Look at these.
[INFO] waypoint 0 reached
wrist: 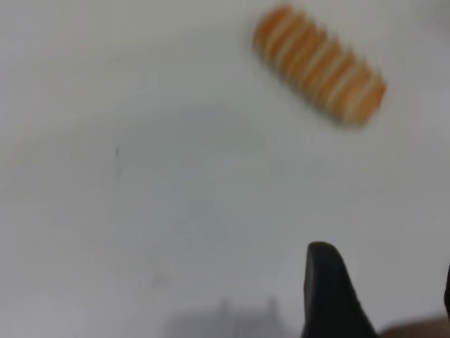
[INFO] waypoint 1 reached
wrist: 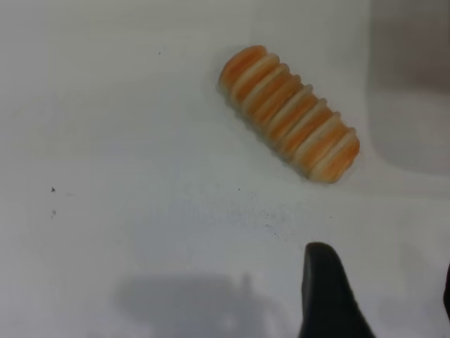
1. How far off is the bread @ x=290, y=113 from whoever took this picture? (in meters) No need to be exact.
About 0.35 meters.
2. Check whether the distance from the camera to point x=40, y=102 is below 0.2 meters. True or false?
False.
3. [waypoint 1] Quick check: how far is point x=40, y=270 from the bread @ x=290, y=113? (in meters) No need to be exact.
About 0.23 meters.
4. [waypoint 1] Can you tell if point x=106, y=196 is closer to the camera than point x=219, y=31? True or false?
True.
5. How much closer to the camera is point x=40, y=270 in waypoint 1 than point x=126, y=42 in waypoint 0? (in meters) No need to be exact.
0.13 meters.
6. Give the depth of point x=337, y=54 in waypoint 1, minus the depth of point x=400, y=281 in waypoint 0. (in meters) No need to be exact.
0.06 meters.
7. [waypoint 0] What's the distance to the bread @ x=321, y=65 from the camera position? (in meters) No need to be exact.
About 0.39 meters.
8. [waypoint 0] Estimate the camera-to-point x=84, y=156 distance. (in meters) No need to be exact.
About 0.41 meters.
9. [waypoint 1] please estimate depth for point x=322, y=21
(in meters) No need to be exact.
About 0.43 meters.
